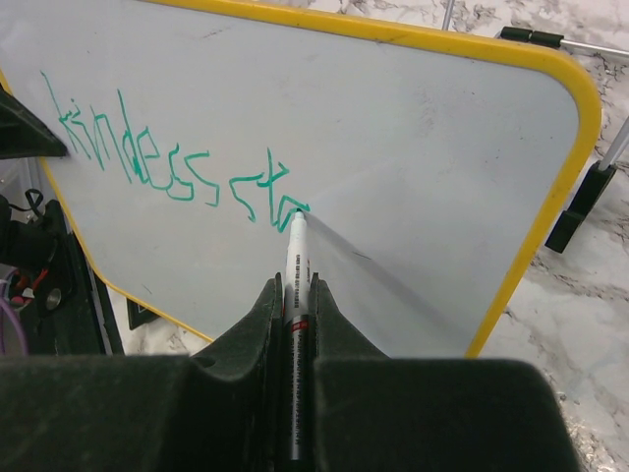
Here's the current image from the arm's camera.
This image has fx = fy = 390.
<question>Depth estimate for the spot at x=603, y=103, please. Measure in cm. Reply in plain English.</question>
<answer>In this image, the depth of the spot at x=603, y=103 is roughly 32 cm.</answer>
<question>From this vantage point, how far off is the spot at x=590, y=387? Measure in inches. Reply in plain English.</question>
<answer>The estimated depth of the spot at x=590, y=387 from the camera is 10 in.</answer>
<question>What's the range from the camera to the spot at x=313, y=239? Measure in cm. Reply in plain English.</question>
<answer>In this image, the depth of the spot at x=313, y=239 is roughly 21 cm.</answer>
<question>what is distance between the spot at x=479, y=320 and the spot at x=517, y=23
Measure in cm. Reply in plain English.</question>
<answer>The vector from the spot at x=479, y=320 to the spot at x=517, y=23 has a length of 34 cm.</answer>
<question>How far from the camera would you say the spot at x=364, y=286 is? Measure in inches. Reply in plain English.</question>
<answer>From the lens, the spot at x=364, y=286 is about 8 in away.</answer>
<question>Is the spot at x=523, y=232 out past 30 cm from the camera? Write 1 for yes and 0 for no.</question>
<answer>0</answer>
